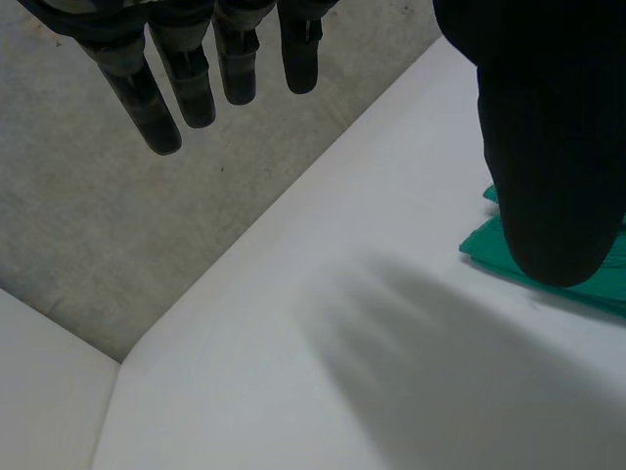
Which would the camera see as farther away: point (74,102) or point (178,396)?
point (74,102)
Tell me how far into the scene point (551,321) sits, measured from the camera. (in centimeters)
19.5 cm
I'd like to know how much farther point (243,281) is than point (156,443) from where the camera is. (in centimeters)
13.9 cm
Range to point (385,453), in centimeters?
20.4 cm
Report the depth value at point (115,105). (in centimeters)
56.3 cm
